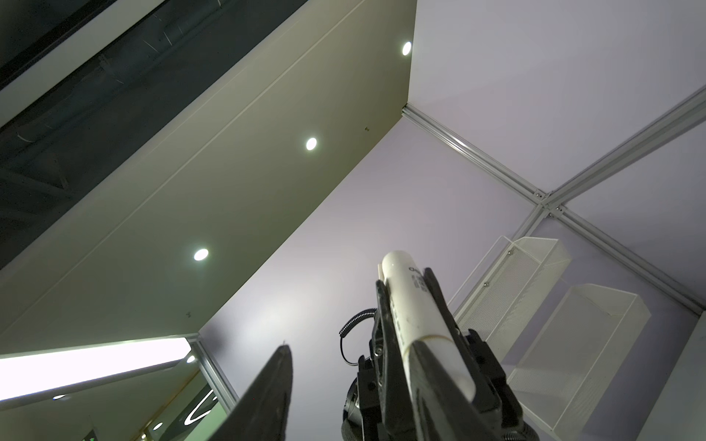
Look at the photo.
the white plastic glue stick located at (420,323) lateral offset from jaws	Right 3 centimetres.
